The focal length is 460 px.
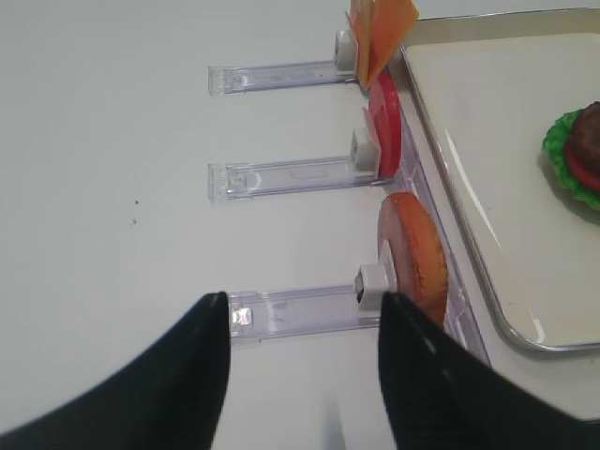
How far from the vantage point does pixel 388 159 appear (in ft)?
1.182

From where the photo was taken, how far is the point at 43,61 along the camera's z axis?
51.4 cm

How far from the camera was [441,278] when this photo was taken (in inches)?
9.58

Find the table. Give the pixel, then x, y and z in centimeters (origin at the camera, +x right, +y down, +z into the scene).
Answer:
(113, 141), at (-17.7, -6.0, 43.7)

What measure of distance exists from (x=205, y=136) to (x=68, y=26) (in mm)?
265

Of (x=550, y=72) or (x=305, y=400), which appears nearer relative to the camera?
(x=305, y=400)

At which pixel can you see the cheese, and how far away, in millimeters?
(380, 28), 420 millimeters

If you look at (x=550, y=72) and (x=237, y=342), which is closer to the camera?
(x=237, y=342)

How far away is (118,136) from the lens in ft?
1.444

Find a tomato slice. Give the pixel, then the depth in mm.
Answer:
(383, 137), 358 mm

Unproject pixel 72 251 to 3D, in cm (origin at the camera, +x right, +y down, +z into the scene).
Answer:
(-18.1, 3.7, 36.6)

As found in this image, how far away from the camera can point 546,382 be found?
302 millimetres

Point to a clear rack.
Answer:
(294, 310)

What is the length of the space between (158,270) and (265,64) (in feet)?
0.847

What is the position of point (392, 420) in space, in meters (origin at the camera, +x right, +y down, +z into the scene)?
(0.021, 0.049, 0.106)

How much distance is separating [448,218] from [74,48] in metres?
0.449

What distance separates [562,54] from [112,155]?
1.535ft

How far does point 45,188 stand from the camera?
404mm

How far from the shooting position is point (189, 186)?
0.402 meters

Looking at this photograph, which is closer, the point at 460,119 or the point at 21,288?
the point at 21,288

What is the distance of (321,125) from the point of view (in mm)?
441

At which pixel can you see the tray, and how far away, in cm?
(525, 253), 35.5 cm
